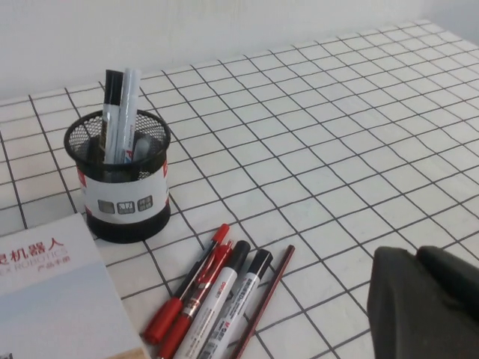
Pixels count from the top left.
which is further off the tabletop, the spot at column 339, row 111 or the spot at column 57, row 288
the spot at column 57, row 288
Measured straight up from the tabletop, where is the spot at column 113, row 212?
about 1.7 inches
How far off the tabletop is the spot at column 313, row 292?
about 0.0 inches
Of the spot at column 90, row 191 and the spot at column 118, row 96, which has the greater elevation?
the spot at column 118, row 96
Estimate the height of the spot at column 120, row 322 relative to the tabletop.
about 2.4 inches
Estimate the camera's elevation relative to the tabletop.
about 13.4 inches
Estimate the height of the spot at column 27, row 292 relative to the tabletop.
about 2.5 inches
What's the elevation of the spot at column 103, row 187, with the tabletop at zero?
about 2.9 inches
